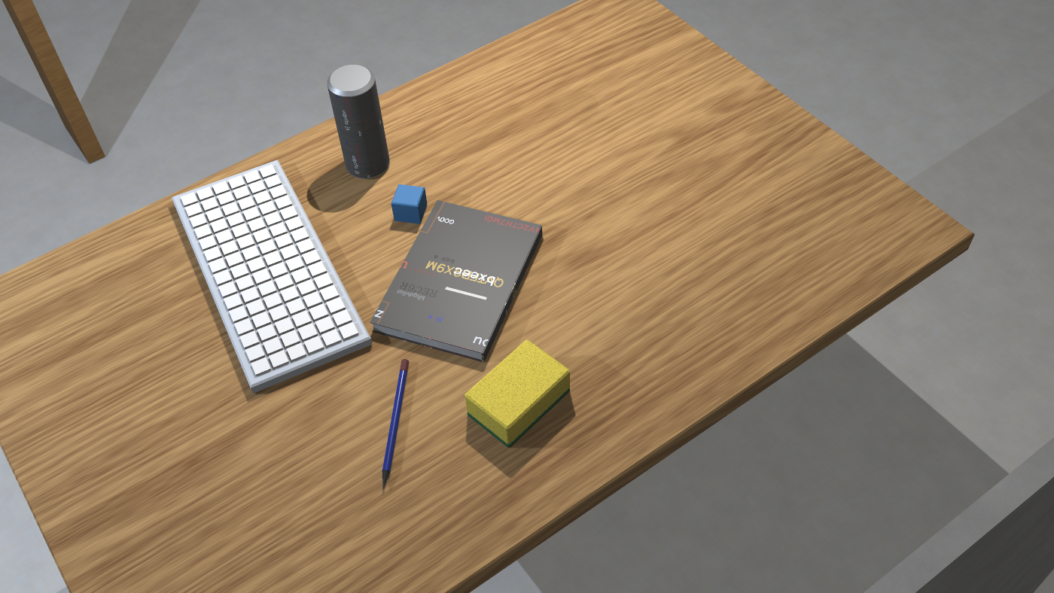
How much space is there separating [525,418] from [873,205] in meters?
0.494

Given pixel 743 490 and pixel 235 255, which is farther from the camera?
pixel 743 490

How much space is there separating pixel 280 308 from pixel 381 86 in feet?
4.618

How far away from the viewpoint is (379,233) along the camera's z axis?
1.199m

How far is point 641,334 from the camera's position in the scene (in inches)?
43.29

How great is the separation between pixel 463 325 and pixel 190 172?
137.9cm

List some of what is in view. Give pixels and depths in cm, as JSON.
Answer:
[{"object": "pen", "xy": [394, 421], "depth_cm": 103.3}, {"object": "book", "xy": [458, 281], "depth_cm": 113.0}]

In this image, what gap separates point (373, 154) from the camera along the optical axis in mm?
1224

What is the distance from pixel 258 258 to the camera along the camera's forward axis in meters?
1.158

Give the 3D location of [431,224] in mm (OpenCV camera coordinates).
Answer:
(-108, -81, 1182)

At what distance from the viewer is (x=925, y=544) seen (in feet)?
2.322

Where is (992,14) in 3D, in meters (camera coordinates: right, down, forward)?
(1.115, -0.675, 2.526)

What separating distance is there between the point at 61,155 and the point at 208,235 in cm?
133.2

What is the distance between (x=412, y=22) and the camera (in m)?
2.573

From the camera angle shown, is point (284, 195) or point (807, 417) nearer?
point (284, 195)

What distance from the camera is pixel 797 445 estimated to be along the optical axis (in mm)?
1808

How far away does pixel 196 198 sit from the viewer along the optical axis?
1.218 m
